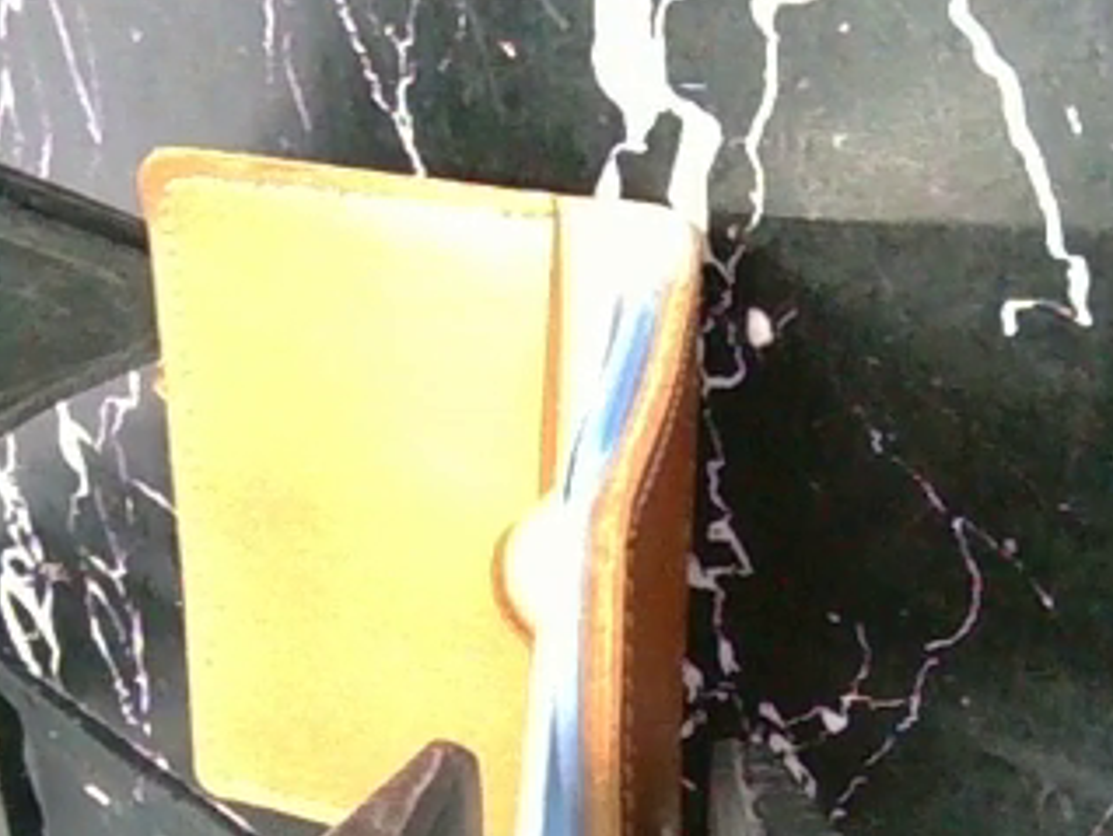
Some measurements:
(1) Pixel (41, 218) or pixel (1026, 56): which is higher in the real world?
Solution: pixel (41, 218)
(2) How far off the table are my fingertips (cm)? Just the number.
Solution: 5.3
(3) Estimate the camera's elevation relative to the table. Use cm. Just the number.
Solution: 14.1
